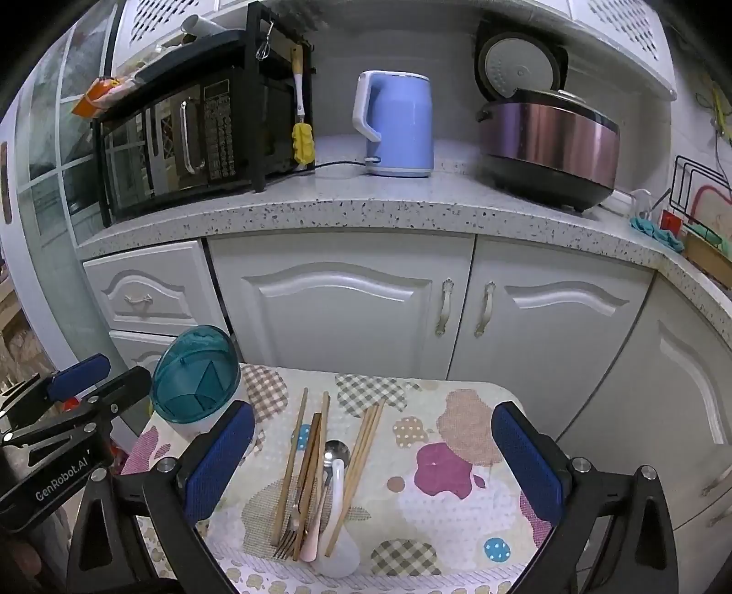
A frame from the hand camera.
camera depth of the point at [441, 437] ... 346 mm
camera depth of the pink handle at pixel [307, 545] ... 223 mm
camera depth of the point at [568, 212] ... 392 mm
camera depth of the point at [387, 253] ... 408 mm
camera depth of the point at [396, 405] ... 391 mm
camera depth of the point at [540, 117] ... 312 mm
